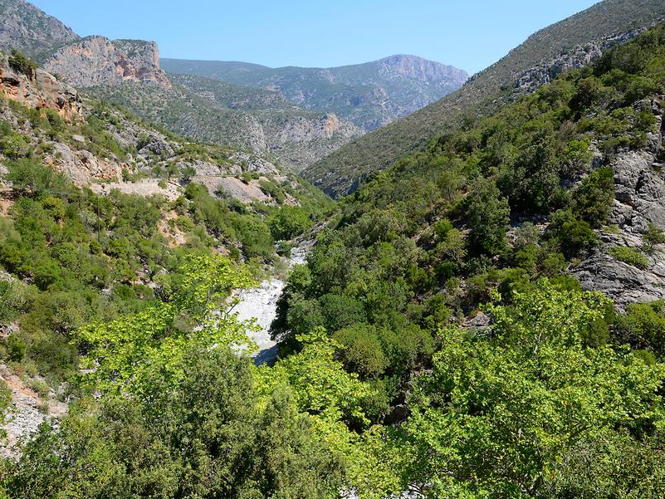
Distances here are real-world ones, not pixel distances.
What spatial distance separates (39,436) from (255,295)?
41049 millimetres

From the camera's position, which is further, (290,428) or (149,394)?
(149,394)

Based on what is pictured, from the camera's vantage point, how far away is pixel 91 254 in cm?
3792

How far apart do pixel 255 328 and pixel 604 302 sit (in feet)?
53.5

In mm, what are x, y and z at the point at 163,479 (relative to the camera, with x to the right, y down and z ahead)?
(-3024, 4136, 7118)

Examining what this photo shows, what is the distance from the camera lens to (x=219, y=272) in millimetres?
16228

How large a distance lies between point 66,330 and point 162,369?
19911mm

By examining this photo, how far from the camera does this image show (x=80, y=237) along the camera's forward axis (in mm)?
37955

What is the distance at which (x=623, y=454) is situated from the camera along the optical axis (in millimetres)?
7212

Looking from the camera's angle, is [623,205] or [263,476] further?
[623,205]

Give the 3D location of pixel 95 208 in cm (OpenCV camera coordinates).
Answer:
(-2595, -445, 4359)

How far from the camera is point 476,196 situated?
3508 cm

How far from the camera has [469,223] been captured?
112 feet

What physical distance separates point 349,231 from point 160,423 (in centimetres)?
3738

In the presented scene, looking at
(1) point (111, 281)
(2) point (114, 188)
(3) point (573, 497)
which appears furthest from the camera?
(2) point (114, 188)

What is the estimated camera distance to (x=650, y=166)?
30.1 m

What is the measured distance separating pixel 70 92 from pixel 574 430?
69686 millimetres

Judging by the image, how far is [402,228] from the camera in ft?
133

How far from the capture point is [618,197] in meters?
28.7

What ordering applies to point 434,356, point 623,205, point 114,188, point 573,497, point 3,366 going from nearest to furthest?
point 573,497 → point 434,356 → point 3,366 → point 623,205 → point 114,188

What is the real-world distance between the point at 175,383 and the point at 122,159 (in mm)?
60139

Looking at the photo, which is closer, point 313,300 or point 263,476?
point 263,476

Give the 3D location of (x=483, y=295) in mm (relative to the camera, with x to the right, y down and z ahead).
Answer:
(10555, 3186, 26863)
